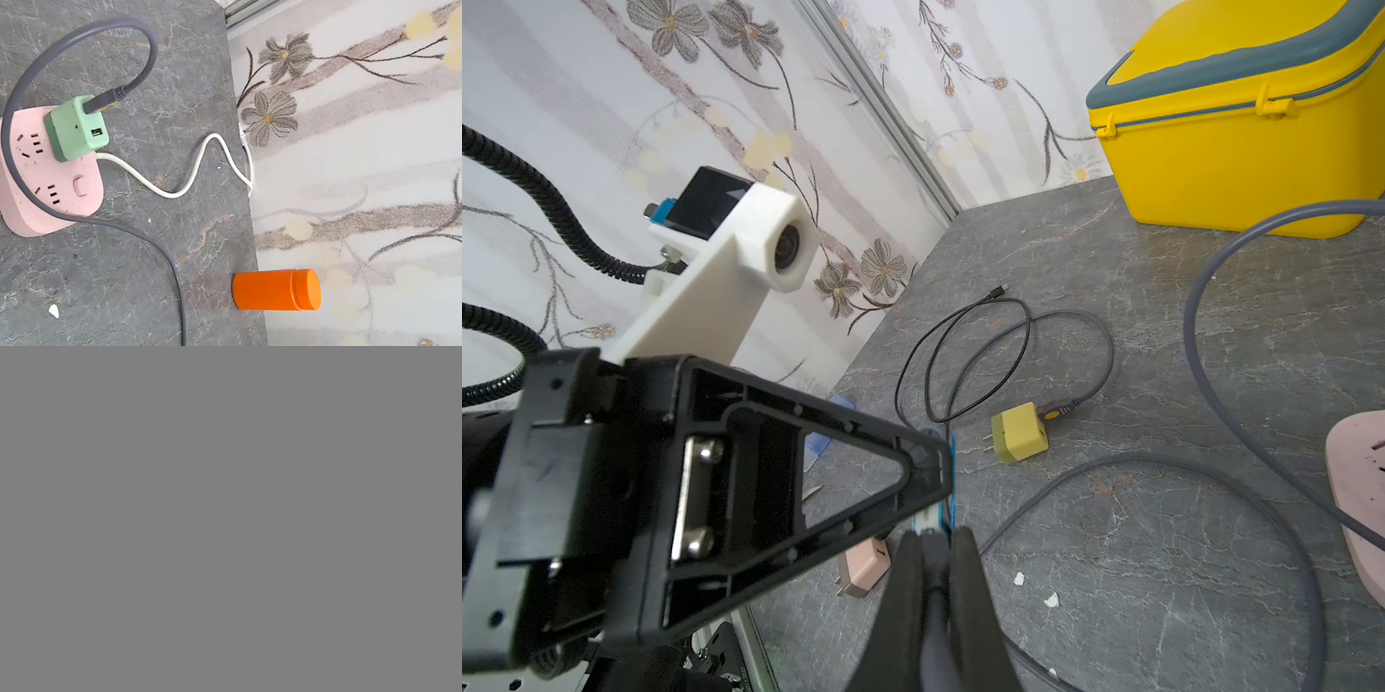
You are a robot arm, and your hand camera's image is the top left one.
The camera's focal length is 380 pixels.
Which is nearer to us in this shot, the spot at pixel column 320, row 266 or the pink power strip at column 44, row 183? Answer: The pink power strip at column 44, row 183
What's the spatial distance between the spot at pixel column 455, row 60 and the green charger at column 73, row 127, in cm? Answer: 59.5 cm
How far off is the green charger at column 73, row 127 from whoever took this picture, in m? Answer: 0.277 m
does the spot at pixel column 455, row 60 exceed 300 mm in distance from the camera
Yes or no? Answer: Yes
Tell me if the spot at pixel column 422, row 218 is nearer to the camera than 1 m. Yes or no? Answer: Yes
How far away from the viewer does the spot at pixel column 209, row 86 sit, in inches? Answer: 25.8 in
